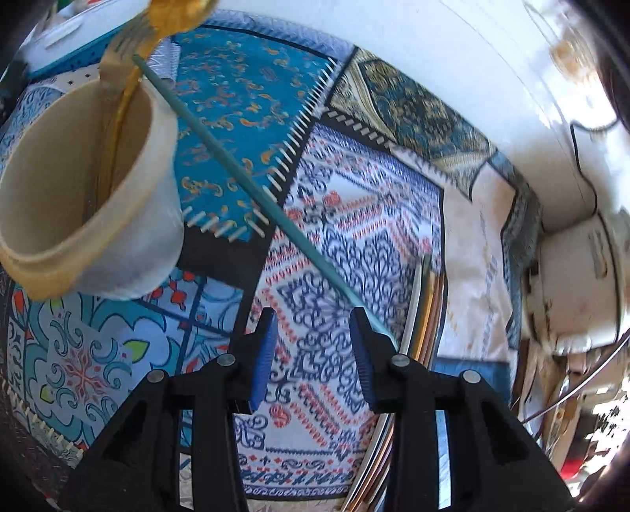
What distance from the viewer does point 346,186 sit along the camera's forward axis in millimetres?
200

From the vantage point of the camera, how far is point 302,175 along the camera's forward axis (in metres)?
0.186

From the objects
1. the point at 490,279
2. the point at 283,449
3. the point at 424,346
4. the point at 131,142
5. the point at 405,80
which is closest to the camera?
the point at 131,142

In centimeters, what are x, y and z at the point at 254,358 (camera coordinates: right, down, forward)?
(-2.3, 3.9, 8.2)

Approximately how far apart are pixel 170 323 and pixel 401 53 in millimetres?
335

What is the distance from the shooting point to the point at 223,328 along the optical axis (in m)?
0.133

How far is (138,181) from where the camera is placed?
52 millimetres

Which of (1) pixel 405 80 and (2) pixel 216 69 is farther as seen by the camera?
(1) pixel 405 80

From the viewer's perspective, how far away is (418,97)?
0.228 metres

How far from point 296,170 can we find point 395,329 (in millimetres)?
150

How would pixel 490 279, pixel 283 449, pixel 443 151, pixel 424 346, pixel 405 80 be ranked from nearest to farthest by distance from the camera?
pixel 283 449 < pixel 424 346 < pixel 405 80 < pixel 490 279 < pixel 443 151

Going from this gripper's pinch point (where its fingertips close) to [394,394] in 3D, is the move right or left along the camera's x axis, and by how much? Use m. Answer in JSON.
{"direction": "right", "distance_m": 0.025}

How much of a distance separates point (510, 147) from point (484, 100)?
0.300 ft

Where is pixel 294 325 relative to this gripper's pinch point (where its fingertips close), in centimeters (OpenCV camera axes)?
(-1.3, 1.1, 2.0)

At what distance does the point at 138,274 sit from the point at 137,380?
0.236 feet

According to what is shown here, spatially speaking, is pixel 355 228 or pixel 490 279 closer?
pixel 355 228

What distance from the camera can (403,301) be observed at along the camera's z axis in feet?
0.618

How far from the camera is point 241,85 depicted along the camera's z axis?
0.191 meters

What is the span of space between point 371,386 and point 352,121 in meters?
0.247

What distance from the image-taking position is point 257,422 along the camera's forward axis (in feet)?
0.400

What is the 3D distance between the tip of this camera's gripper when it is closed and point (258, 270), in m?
0.048

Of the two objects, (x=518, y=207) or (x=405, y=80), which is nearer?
(x=405, y=80)

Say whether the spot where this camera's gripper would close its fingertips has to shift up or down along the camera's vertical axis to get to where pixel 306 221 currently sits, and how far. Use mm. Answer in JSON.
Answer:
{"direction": "up", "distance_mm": 58}

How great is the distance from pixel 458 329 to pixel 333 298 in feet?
0.483

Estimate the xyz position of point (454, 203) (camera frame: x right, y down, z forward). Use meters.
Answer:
(0.173, -0.063, 0.261)

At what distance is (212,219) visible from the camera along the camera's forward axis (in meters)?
0.148

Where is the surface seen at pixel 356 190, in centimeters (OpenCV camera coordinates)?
(3.6, -5.5, 20.4)
